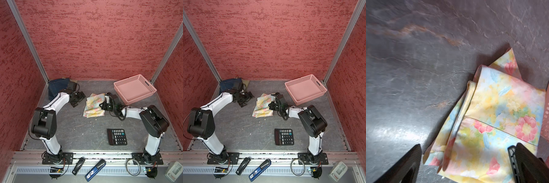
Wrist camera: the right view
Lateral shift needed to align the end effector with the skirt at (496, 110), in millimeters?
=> 56 millimeters to the right
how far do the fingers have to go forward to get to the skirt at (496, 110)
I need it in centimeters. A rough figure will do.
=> 10 centimeters
